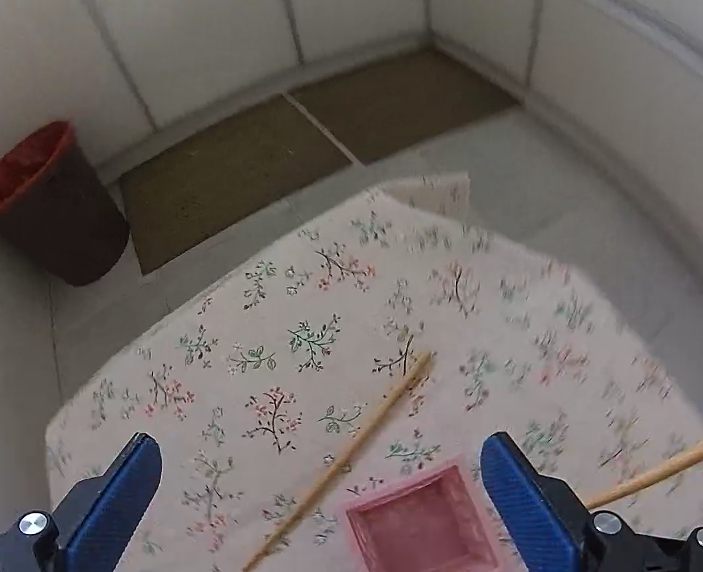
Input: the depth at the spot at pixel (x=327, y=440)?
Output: Its depth is about 31.3 centimetres.
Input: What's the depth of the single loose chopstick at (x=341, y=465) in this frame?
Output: 30.2 centimetres from the camera.
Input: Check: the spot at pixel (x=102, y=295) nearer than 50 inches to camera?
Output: Yep.
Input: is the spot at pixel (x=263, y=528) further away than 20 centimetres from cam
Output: Yep.
